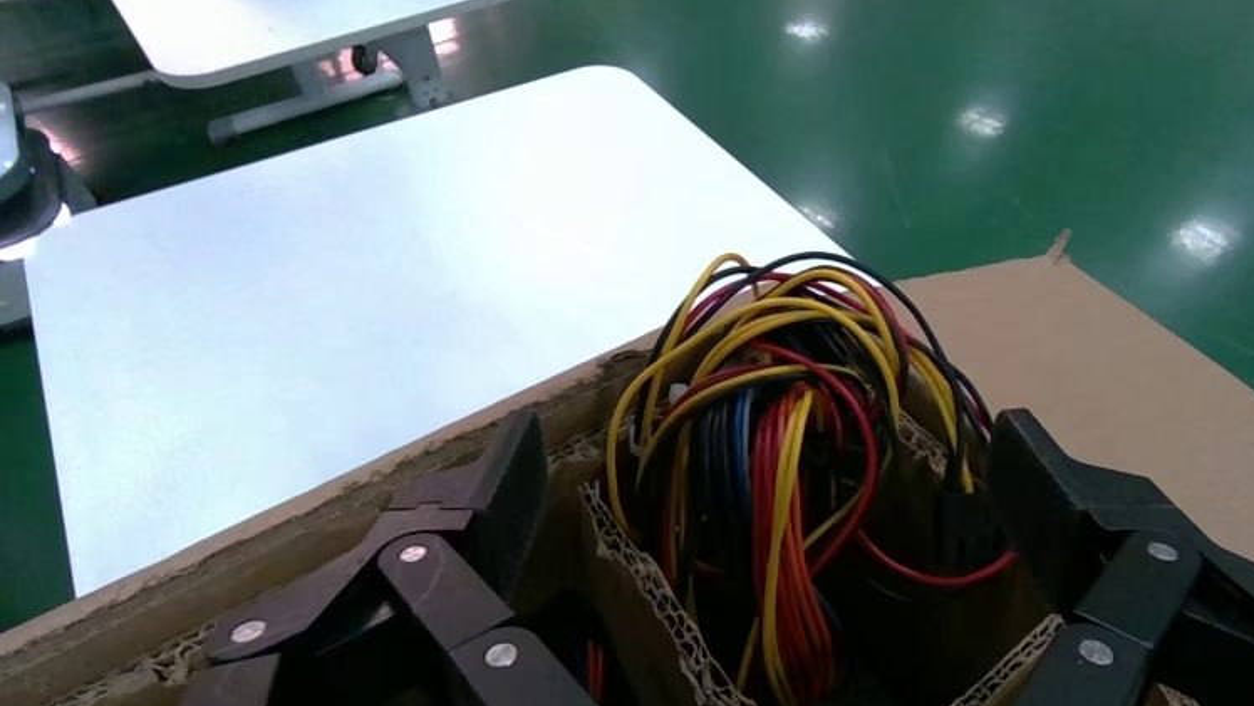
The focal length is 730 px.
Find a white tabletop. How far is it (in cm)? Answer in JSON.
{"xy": [367, 270], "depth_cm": 60.6}
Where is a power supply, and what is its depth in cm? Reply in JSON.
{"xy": [787, 472], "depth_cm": 16.4}
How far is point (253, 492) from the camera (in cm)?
47.1
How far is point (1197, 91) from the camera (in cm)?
206.7
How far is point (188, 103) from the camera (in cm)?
186.7
